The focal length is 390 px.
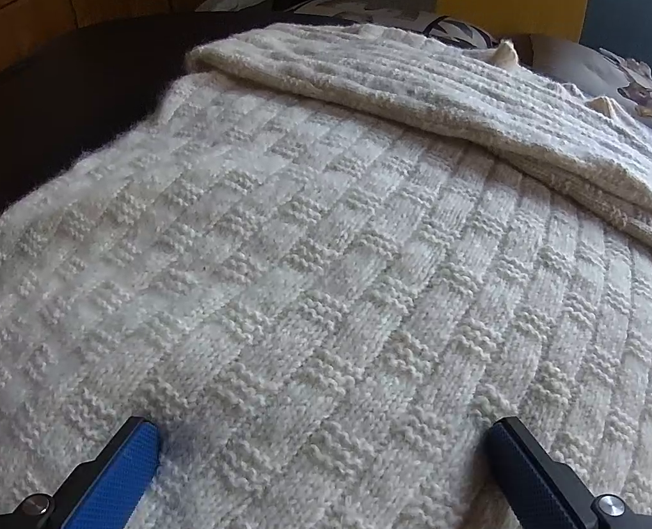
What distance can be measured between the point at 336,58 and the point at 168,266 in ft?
0.62

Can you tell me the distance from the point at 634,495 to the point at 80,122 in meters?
0.43

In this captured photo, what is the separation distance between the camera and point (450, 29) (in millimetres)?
728

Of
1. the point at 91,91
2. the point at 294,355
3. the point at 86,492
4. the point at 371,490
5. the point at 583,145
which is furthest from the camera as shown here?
the point at 91,91

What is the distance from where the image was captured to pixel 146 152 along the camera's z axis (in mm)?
206

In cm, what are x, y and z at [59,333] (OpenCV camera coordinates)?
(-10.6, 2.4, 12.9)

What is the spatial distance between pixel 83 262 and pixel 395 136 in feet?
0.58

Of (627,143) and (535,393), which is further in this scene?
(627,143)

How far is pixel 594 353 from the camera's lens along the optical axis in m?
0.13

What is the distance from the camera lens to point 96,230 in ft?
0.54

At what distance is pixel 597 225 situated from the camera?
18.2 centimetres

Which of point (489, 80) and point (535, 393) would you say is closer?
point (535, 393)

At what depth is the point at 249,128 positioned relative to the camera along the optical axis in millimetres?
220

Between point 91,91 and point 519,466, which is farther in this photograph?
point 91,91

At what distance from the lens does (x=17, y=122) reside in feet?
1.07

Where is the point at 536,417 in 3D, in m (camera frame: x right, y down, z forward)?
(0.071, 0.049, 0.111)

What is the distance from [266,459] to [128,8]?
144.1cm

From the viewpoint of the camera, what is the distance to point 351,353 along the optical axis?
0.418 feet

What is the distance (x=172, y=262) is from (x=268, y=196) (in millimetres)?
54

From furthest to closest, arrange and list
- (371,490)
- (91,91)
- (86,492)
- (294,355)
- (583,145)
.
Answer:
(91,91) > (583,145) > (294,355) > (371,490) > (86,492)

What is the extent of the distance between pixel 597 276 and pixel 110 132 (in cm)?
33.3

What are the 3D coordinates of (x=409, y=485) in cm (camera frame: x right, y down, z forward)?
(2.4, 6.2, 9.7)

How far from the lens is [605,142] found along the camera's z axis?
19.4 centimetres
